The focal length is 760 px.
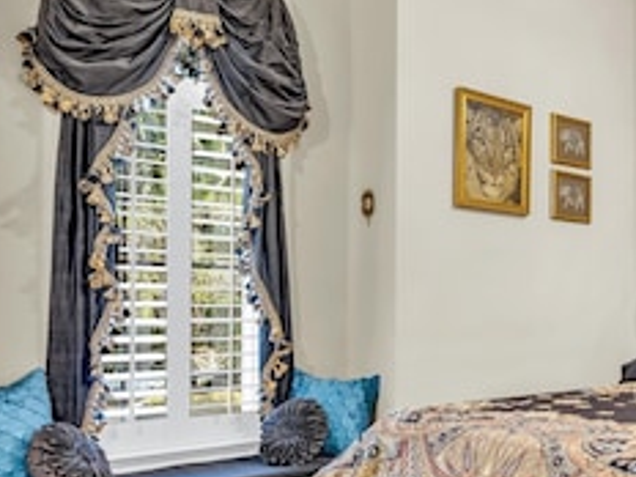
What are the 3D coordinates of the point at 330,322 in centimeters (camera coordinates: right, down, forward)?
(9, 44, 402)

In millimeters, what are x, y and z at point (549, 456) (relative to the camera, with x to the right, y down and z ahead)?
(654, 623, 2034)

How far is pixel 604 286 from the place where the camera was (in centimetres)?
436

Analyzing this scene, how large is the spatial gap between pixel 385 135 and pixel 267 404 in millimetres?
1411

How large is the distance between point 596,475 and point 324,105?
106 inches

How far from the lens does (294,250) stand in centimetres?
397

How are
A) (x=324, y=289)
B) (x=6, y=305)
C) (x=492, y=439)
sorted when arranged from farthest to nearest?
1. (x=324, y=289)
2. (x=6, y=305)
3. (x=492, y=439)

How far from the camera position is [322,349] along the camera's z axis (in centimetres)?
400

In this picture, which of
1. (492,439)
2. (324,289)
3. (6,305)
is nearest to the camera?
(492,439)

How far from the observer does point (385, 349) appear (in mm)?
3706

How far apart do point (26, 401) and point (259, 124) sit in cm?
150

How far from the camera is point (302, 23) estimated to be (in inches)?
161

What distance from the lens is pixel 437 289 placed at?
12.3 feet

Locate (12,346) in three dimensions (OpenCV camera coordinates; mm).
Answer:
(-1134, 445, 3376)

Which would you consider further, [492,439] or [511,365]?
[511,365]

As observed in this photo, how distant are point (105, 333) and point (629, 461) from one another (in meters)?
2.25

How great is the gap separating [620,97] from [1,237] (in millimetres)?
3383

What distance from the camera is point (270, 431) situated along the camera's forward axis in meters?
3.56

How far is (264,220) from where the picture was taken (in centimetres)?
374

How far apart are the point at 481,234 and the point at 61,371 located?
200 centimetres

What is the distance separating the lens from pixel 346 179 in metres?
4.09
